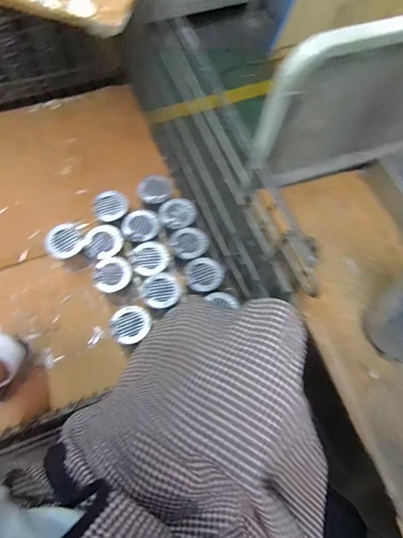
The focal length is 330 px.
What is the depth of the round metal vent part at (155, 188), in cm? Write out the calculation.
Endpoints: (136, 190), (173, 190)
Actual size ≈ 10.0 cm
Size in pixels = 173 - 136 = 37 px
Distance from the camera = focal length * actual size / size in pixels = 330 * 10.0 / 37 = 89.2 cm
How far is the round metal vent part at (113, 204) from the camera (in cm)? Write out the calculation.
Endpoints: (92, 206), (129, 206)
Actual size ≈ 9.4 cm
Size in pixels = 129 - 92 = 37 px
Distance from the camera = focal length * actual size / size in pixels = 330 * 9.4 / 37 = 83.8 cm
